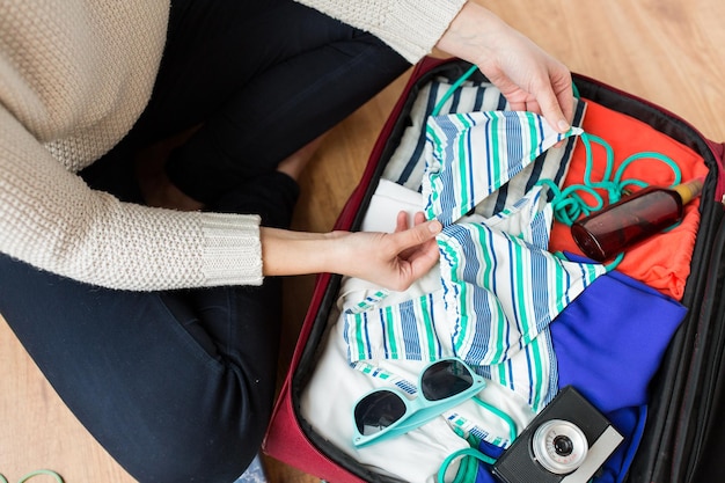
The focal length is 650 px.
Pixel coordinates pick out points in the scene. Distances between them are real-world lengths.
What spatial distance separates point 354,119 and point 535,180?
39 cm

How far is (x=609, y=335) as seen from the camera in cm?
76

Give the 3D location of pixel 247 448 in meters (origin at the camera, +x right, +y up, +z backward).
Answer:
(-0.14, -0.25, -0.78)

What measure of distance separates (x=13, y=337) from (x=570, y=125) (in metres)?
0.87

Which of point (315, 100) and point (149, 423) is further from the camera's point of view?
point (315, 100)

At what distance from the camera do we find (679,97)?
1.13 m

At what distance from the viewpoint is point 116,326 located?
74cm

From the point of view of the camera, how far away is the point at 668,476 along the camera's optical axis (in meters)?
0.67

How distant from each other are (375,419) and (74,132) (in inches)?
17.7

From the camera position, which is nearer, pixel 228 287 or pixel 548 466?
pixel 548 466

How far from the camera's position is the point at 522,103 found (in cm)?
87

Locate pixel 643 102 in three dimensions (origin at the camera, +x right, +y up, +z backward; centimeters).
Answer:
(39, 19, -90)

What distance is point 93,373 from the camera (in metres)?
0.73

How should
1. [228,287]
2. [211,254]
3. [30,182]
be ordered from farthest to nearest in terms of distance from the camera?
[228,287] → [211,254] → [30,182]

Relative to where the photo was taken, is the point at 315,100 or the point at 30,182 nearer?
the point at 30,182

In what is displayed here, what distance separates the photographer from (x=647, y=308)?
75 cm

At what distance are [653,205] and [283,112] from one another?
51 centimetres

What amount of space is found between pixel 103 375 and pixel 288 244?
0.84 ft

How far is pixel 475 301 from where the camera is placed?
0.75 m

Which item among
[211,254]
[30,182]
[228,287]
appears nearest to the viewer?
[30,182]

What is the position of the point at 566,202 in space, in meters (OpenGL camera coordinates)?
(0.26, 0.05, -0.84)

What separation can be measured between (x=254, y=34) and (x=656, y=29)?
75 cm

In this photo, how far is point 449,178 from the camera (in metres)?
0.84
